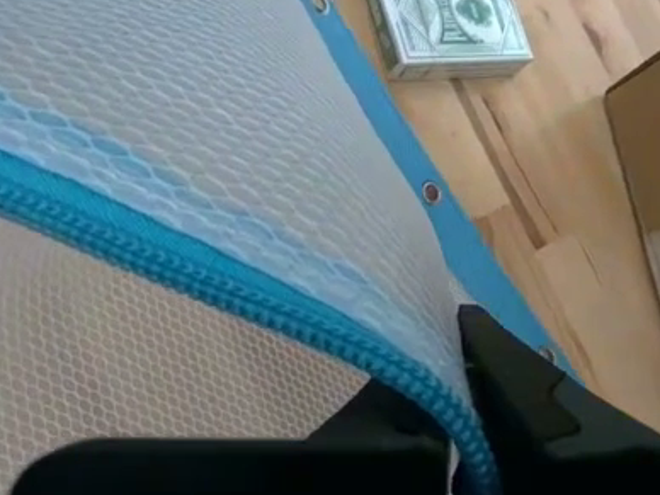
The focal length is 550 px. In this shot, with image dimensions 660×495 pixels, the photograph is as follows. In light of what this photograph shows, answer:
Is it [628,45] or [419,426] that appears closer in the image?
[419,426]

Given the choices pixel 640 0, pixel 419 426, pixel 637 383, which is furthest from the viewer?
pixel 640 0

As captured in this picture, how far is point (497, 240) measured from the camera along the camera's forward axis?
0.297m

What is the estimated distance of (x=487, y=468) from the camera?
0.240ft

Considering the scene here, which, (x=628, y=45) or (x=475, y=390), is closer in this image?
(x=475, y=390)

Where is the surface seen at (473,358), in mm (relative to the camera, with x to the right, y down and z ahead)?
(22, 17, 81)

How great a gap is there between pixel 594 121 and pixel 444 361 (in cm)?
32.5

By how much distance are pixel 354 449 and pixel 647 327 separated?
34.2cm

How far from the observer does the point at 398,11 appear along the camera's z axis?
289 millimetres

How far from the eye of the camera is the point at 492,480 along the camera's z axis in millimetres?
72

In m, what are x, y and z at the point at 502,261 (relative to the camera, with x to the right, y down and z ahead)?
(0.095, 0.008, 0.295)

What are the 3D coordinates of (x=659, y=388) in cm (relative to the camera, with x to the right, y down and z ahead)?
(19.6, 8.5, 30.9)

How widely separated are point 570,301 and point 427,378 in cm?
26.5

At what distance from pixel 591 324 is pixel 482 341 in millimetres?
255

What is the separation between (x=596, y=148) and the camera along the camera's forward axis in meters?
0.338

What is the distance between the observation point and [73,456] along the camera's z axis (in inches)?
1.48

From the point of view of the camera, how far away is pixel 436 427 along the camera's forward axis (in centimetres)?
6.1

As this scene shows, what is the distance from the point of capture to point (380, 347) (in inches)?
2.84

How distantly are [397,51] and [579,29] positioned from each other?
16.3 centimetres

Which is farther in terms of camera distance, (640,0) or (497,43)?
(640,0)

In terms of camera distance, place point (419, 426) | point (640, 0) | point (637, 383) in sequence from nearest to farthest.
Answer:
1. point (419, 426)
2. point (637, 383)
3. point (640, 0)

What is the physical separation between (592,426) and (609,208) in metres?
0.312

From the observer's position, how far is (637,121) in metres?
0.322
